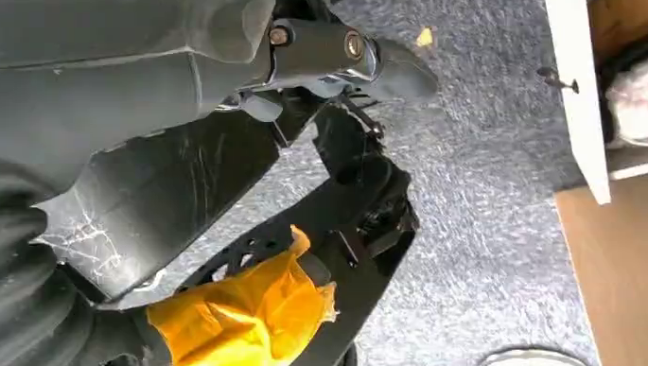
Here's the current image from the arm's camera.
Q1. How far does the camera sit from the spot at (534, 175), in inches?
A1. It's roughly 32.8 inches from the lens.

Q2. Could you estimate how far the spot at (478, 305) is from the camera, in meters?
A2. It's about 1.128 meters away.

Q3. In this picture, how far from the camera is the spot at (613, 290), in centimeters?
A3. About 64.4 centimeters.

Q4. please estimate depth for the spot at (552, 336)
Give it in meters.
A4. It's 1.155 meters away.

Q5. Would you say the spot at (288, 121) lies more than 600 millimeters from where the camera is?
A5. nope

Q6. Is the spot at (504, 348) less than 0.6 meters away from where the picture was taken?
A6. nope

